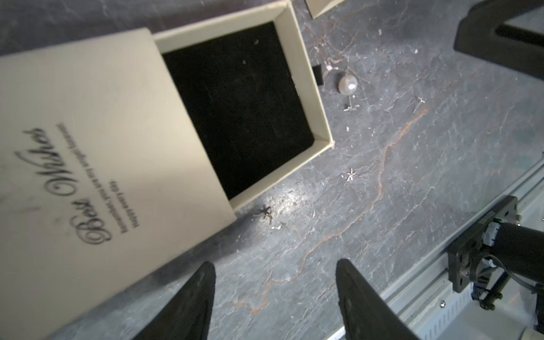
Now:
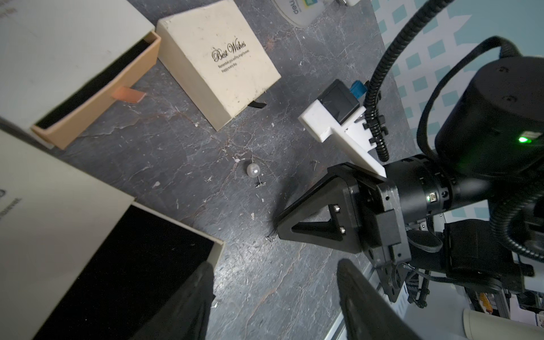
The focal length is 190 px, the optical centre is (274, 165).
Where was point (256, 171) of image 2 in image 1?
[351, 86]
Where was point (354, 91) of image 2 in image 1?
moved
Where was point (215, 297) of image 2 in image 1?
[279, 218]
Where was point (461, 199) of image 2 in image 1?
moved
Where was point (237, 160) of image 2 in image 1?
[329, 67]
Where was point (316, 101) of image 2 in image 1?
moved
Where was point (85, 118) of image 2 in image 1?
out of view
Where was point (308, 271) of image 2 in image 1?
[377, 227]
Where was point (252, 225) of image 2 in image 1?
[330, 155]
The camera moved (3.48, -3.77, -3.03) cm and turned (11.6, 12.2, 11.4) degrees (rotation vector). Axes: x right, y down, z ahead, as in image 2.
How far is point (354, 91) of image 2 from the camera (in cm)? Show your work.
Match in image 1: it moved, so can't triangulate
Estimated depth ≈ 17.2 cm
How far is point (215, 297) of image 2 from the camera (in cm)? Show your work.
Match in image 1: (279, 218)
Lens distortion: small, but non-square pixels can throw off triangulation
Estimated depth ≈ 15.8 cm
